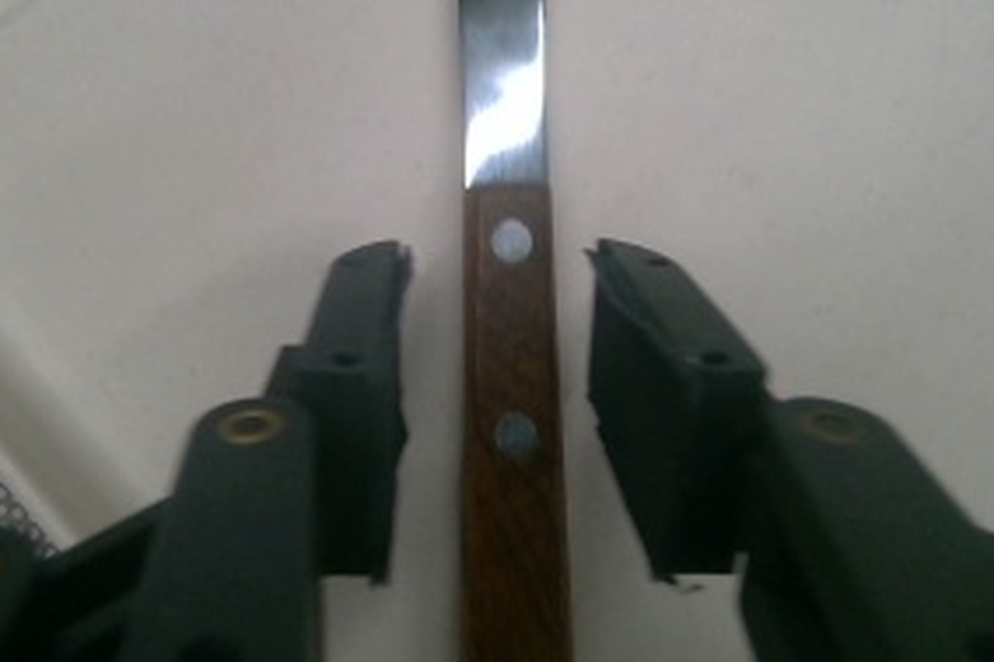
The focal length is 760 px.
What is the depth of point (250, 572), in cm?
5.4
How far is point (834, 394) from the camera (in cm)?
12.0
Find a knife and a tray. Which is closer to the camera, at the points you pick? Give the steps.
Knife: pixel (516, 555), depth ~ 9.1 cm
Tray: pixel (78, 134), depth ~ 12.5 cm
Depths: 9.1 < 12.5
Answer: knife
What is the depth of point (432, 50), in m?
0.130
